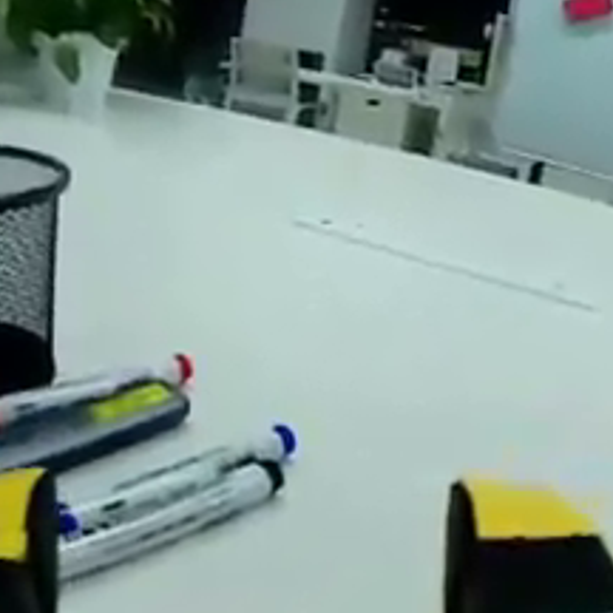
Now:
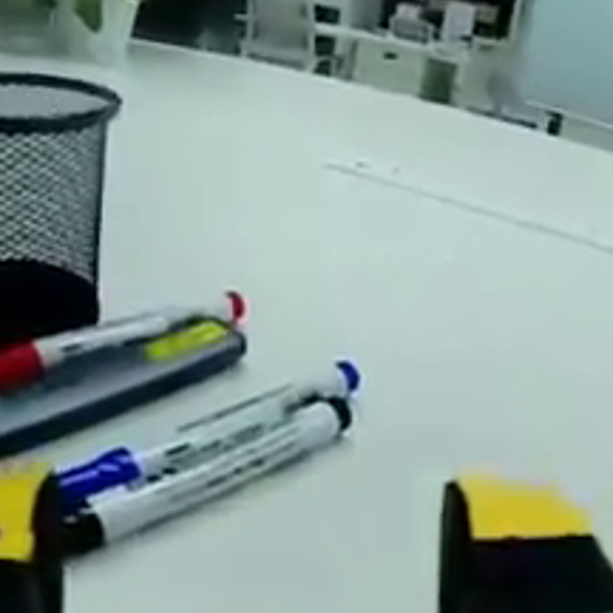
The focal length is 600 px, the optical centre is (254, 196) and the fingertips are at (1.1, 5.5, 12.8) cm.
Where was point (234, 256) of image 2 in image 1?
[195, 314]
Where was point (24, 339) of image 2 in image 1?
out of view
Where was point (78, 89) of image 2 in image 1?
[34, 160]
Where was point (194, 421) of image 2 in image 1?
[132, 479]
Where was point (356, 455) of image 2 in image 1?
[288, 513]
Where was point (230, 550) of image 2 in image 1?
[160, 599]
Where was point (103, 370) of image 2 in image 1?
[53, 429]
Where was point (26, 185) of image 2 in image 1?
out of view
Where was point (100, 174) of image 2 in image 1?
[53, 242]
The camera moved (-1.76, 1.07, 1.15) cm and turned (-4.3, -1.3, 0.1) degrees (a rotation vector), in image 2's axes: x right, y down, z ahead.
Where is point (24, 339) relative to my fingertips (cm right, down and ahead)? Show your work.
In image 1: out of view, so can't triangulate
Depth by eye ~ 21.8 cm
Right of the camera ~ -9.0 cm
Down from the camera ~ 5.6 cm
Offset = (right, down, depth) - fingertips = (-9.0, 5.6, 21.8) - (1.1, 5.5, 12.8) = (-10.1, 0.1, 9.0) cm
Would the fingertips close on that exact spot? no
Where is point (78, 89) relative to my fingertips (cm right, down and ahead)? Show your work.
In image 1: (34, 160)
Lens distortion: too large to triangulate
Depth by eye ~ 25.5 cm
Right of the camera ~ -7.8 cm
Down from the camera ~ -4.7 cm
Offset = (right, down, depth) - fingertips = (-7.8, -4.7, 25.5) - (1.1, 5.5, 12.8) = (-8.9, -10.2, 12.7) cm
Would the fingertips close on that exact spot? no
